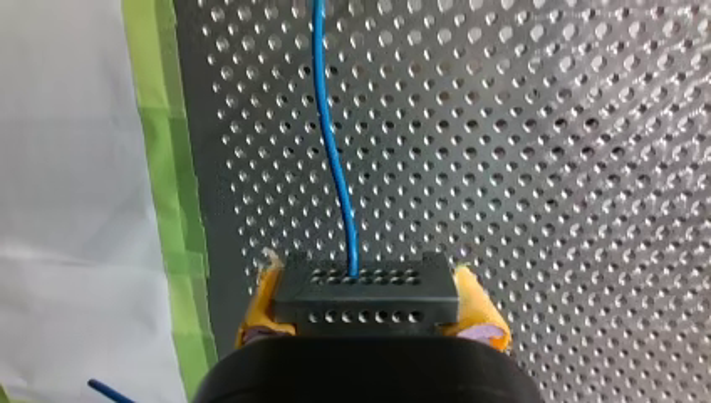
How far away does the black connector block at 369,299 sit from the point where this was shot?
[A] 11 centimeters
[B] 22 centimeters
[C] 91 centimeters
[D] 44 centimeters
A
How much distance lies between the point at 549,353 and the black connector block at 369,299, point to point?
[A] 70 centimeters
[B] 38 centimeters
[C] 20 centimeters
B
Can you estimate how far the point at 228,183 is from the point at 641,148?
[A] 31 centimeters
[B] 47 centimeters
A
